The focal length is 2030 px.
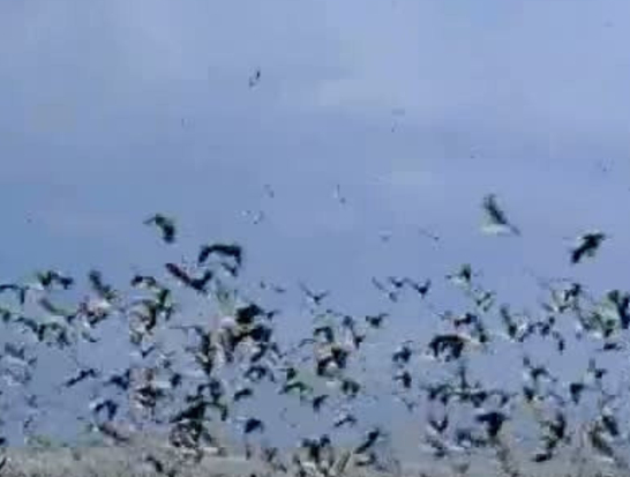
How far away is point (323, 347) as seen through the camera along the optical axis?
31463mm

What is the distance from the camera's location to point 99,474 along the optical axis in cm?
3603

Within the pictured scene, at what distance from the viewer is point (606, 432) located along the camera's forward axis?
33.1m

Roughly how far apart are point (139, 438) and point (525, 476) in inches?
294

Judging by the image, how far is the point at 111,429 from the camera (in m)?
32.9

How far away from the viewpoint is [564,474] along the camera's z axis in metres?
36.6

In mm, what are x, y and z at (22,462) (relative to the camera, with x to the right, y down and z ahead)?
(-5510, 4215, 38334)

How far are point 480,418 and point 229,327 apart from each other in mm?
4435

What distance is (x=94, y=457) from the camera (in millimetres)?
37057

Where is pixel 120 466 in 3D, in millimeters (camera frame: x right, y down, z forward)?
(-3477, 4064, 36406)

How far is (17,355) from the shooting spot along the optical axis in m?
31.3

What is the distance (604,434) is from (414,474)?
6564mm

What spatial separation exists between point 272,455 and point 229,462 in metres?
1.97

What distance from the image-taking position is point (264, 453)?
35.9m

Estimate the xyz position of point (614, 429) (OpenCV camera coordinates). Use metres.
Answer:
(4.86, 3.09, 33.10)

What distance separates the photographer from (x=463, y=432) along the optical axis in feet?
111

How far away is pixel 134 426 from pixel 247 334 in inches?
143

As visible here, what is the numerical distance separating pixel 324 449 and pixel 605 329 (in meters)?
6.33
